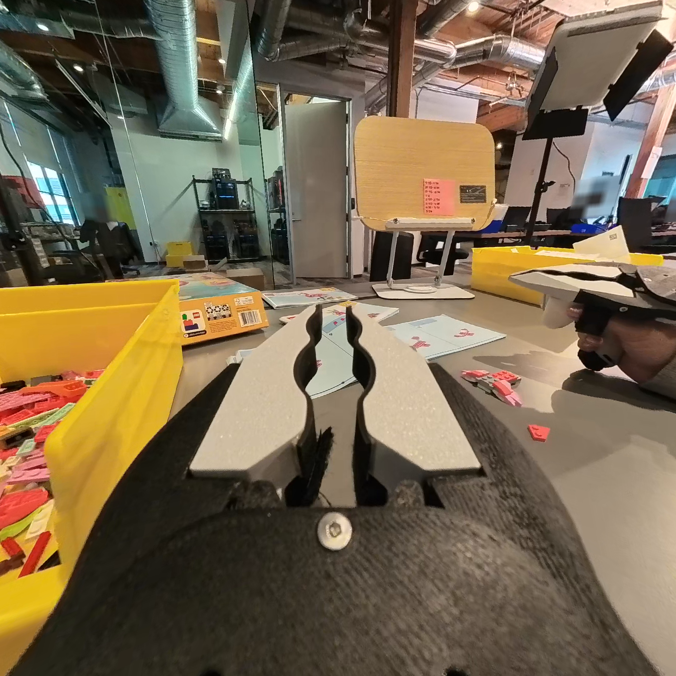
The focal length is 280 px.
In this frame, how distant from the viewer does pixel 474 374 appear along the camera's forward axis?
12.14 inches

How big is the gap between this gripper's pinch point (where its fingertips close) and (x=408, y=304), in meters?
0.483

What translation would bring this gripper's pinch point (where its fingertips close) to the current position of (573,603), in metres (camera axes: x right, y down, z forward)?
(0.035, 0.055, -0.109)

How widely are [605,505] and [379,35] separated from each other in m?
3.890

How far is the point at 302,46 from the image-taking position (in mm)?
2957

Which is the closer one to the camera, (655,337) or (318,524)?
(318,524)

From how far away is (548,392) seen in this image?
0.296 m

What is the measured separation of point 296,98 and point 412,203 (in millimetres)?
4363

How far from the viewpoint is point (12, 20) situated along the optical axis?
2733mm

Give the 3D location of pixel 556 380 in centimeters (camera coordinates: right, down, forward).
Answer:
(24.3, 4.8, 31.6)

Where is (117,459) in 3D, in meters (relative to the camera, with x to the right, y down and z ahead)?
(-0.102, 0.056, 0.131)

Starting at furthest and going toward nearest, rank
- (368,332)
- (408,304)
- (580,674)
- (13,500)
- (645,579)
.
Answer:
1. (408,304)
2. (13,500)
3. (645,579)
4. (368,332)
5. (580,674)

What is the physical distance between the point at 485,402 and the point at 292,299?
0.452m

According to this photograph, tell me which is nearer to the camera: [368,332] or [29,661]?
[29,661]

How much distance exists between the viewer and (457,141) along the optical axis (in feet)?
2.119

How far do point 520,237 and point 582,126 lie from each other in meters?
1.751

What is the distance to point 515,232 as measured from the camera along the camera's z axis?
2.453m

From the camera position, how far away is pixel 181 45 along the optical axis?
130.22 inches

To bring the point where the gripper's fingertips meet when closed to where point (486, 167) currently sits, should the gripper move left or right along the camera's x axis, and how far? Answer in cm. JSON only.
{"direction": "right", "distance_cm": 34.9}

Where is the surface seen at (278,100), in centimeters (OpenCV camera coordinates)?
(-72.5, -290.8, 346.7)

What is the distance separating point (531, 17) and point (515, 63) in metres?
0.458

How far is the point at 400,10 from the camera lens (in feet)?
8.160

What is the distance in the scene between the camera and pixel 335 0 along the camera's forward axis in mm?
2899

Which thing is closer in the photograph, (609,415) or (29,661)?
(29,661)

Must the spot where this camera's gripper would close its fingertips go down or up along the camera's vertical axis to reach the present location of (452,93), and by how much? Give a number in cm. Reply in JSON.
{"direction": "up", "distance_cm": 394.2}

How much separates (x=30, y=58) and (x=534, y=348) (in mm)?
6764

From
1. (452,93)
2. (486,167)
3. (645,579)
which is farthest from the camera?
(452,93)
